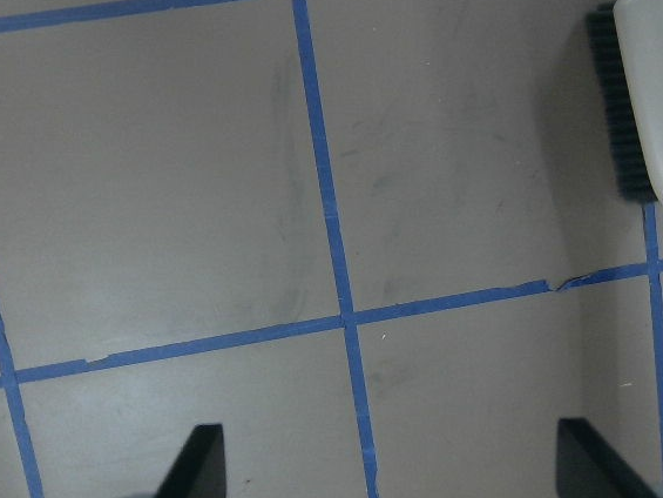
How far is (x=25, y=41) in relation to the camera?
36.1cm

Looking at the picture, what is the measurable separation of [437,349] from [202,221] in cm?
19.6

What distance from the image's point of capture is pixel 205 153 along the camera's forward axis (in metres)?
0.378

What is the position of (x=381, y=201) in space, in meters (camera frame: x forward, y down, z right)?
(0.390, -0.034, 0.036)

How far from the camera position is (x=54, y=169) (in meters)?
0.374

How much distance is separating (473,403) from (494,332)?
0.187ft

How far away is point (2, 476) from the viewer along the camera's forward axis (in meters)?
0.402

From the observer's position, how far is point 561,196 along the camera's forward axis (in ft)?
1.302

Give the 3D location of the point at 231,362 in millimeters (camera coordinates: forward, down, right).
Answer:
(400, 82, -72)

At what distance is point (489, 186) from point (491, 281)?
0.071 metres

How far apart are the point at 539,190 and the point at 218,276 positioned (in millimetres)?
241

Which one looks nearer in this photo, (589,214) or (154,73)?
(154,73)

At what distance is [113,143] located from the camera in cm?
37.4

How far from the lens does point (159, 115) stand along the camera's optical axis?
373 millimetres

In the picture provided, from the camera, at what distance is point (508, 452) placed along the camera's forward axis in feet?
1.387

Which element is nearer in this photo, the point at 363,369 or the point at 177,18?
the point at 177,18

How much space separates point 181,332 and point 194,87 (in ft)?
0.565

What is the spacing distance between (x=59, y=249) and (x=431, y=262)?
262mm

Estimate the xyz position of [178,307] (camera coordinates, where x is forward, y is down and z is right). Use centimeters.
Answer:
(39.2, 4.1, -10.9)

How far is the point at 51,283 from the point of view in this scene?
385 mm
